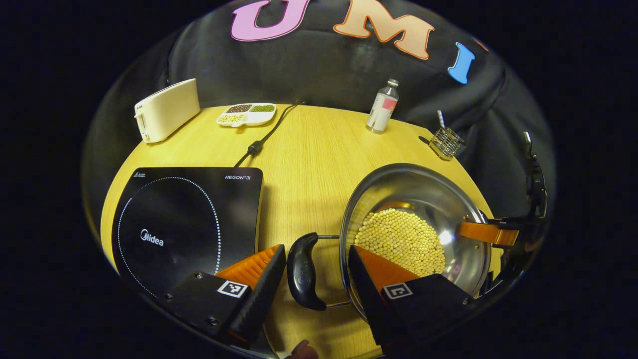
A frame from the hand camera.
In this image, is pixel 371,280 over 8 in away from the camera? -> no
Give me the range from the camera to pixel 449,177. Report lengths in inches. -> roughly 13.5 in
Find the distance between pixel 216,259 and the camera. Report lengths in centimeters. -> roughly 10.3 cm
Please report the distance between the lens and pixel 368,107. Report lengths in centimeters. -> roughly 51.2 cm
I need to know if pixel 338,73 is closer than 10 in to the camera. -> no
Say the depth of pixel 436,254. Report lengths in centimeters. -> roughly 17.3 cm
